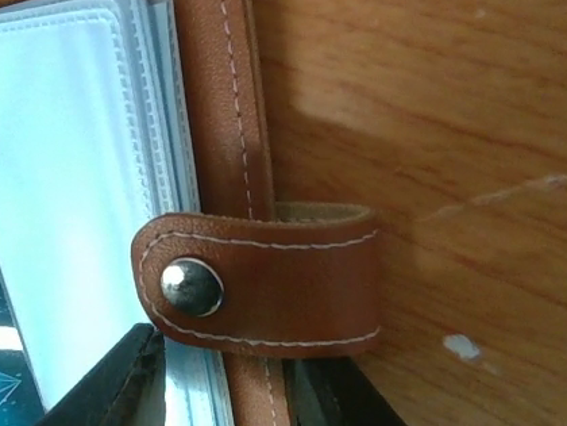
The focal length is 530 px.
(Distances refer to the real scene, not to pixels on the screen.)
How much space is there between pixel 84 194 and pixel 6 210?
0.024 m

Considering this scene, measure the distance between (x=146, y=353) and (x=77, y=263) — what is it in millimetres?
30

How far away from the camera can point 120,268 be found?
0.096 metres

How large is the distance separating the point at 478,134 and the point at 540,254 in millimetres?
19

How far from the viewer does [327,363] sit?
80mm

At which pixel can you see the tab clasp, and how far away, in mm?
(262,280), 77 mm

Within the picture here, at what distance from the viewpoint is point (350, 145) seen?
83 mm

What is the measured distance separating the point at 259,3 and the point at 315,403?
0.197 ft

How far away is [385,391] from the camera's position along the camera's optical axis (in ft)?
0.314

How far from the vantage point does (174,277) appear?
0.078 metres

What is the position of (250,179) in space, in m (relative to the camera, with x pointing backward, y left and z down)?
(-0.082, 0.005, -0.005)

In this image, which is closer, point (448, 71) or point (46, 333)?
point (448, 71)

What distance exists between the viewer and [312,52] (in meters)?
0.080

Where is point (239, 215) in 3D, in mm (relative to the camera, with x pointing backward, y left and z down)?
(-84, 7, 0)

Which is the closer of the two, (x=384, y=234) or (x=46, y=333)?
(x=384, y=234)

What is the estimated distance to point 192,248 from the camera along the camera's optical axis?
0.252ft

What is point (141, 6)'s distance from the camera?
0.076 metres
